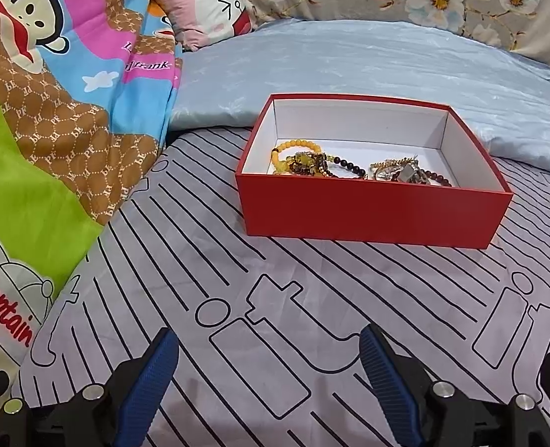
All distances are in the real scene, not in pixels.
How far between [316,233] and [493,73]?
2.530 feet

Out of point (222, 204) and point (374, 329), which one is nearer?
point (374, 329)

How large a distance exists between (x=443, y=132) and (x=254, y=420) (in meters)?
0.38

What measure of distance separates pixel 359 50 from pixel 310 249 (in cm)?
61.5

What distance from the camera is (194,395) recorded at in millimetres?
169

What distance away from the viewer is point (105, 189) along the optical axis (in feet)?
1.24

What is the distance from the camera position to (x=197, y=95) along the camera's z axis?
450mm

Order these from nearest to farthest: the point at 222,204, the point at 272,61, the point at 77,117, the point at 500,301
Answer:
the point at 500,301 → the point at 222,204 → the point at 77,117 → the point at 272,61

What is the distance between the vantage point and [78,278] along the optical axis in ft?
0.80

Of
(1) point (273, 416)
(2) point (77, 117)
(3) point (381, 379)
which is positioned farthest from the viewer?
(2) point (77, 117)

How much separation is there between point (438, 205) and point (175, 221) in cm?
23.6

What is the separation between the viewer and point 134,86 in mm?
440

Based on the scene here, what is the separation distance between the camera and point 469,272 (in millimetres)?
219

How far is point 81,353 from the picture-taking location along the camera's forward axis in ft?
0.62

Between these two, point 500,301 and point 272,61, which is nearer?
point 500,301

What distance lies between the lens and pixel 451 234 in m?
0.23

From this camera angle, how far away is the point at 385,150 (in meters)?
0.36

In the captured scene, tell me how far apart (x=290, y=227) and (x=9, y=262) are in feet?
0.82

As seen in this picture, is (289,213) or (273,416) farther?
(289,213)

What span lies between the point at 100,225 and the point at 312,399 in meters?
0.33

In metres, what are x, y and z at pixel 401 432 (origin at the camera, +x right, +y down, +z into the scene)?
(0.036, 0.056, 0.064)

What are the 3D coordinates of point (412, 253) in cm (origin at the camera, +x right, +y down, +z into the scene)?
(11.7, 2.4, 24.0)

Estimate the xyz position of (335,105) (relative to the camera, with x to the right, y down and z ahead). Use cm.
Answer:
(7.4, -14.5, 35.3)
